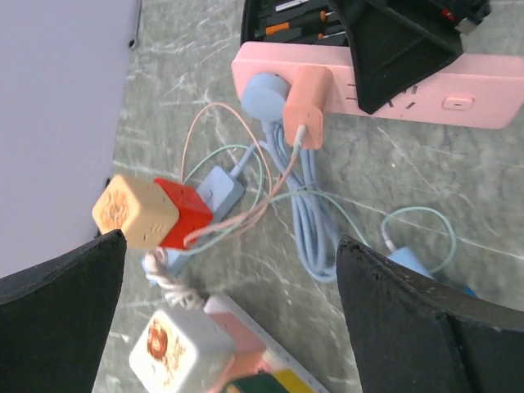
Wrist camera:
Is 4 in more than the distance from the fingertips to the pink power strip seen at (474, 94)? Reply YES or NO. NO
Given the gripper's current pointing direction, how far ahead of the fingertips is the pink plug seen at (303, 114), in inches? 4.4
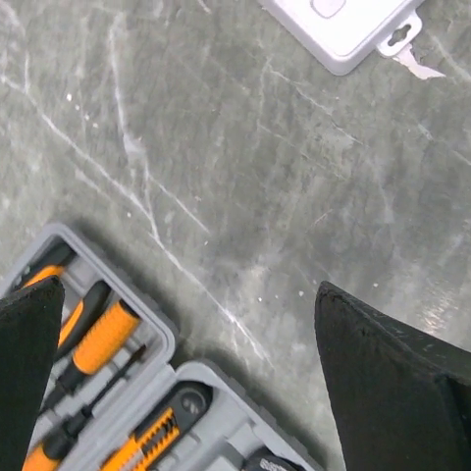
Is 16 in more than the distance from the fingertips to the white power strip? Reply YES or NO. YES
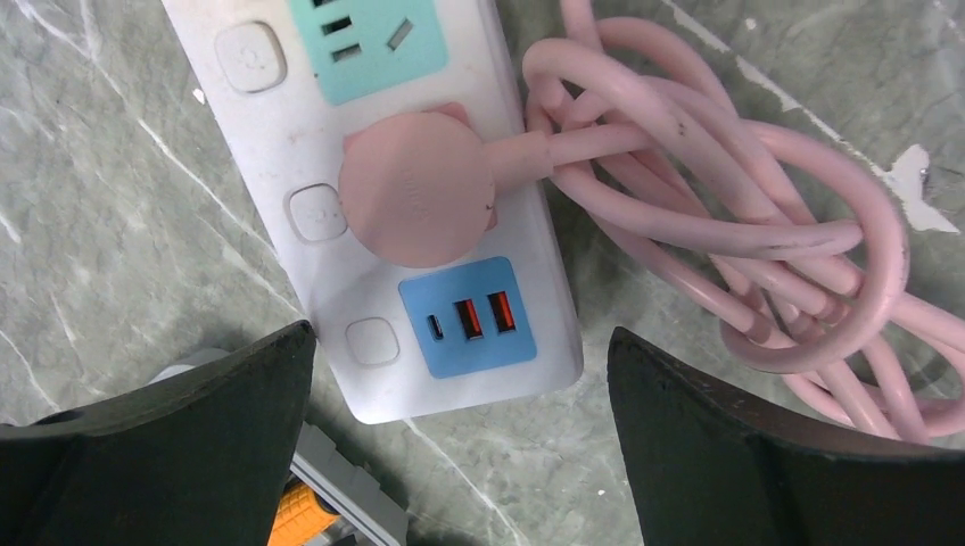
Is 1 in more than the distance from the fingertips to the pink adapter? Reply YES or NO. NO
